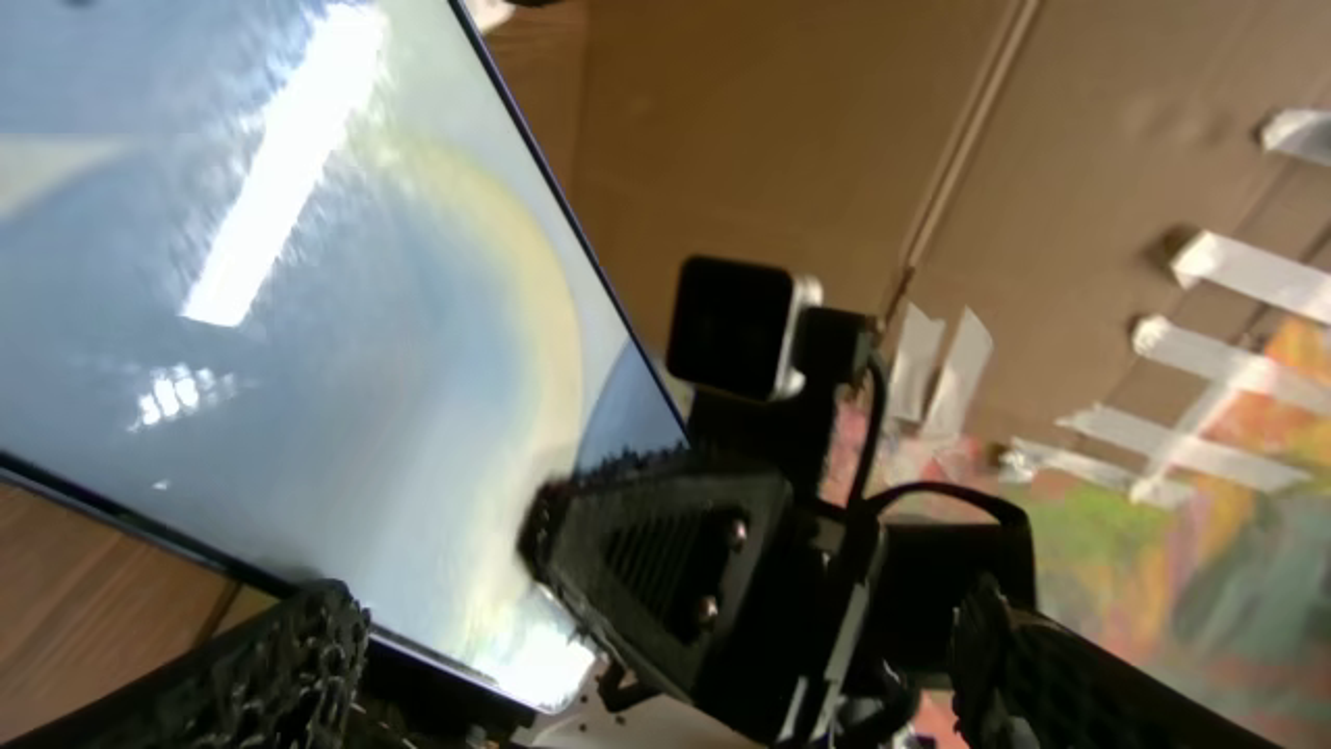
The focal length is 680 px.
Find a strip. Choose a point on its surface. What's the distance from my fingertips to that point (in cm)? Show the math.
Where the fingertips would meet: pixel (660, 615), depth ≈ 9.5 cm
Strip: pixel (1103, 423), depth ≈ 92.4 cm
Ahead = object depth - fingertip depth = 92.4 - 9.5 = 82.9 cm
Right of the fingertips ≈ 60.3 cm
Down from the fingertips ≈ 3.1 cm
Distance = √(ahead² + right² + down²) = √(82.9² + 60.3² + 3.1²) = 102.6 cm
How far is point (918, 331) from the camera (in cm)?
90.1
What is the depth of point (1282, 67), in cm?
65.8
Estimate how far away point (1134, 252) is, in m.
0.785
